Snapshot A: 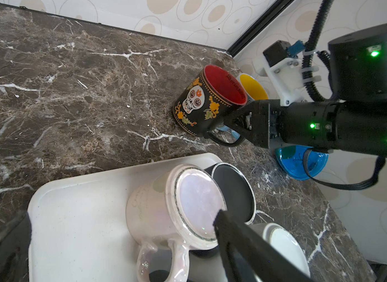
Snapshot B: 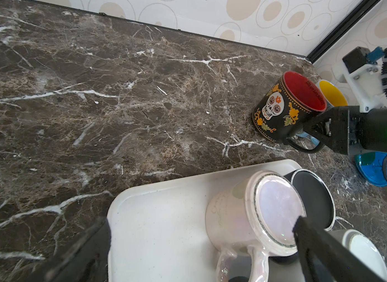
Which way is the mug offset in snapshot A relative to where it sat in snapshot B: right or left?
left
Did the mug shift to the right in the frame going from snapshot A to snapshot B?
yes
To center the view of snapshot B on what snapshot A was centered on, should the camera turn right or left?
right
